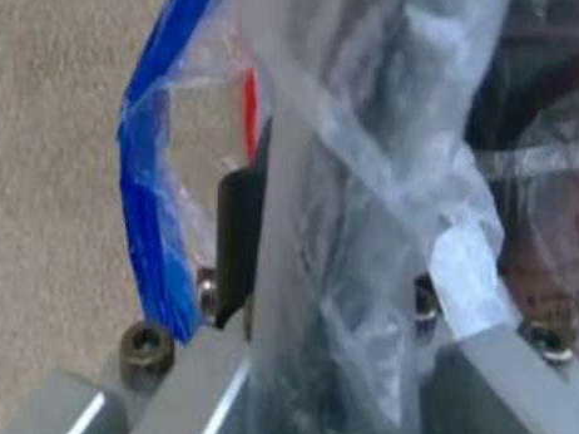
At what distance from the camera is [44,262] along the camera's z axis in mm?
385

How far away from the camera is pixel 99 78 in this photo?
1.268 feet

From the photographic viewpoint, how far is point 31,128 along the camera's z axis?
1.230 feet

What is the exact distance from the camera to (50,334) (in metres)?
0.390

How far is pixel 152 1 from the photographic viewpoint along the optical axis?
15.49 inches

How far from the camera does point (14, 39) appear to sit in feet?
1.203
